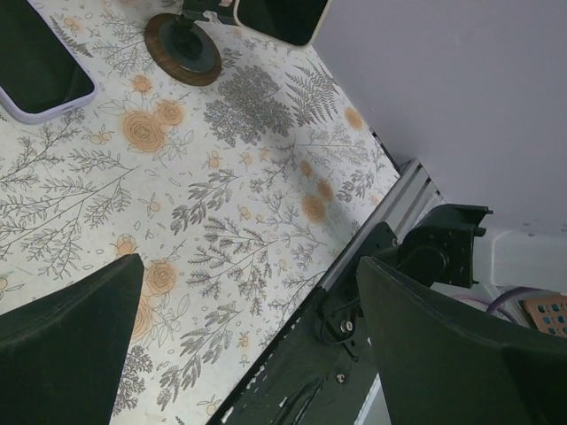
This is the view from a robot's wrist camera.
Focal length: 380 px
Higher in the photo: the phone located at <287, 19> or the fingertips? the phone located at <287, 19>
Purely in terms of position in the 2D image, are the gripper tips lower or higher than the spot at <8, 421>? higher
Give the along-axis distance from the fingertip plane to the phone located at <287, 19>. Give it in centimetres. about 24.1 cm
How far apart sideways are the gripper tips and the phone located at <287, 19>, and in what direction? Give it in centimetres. right by 2.7 cm
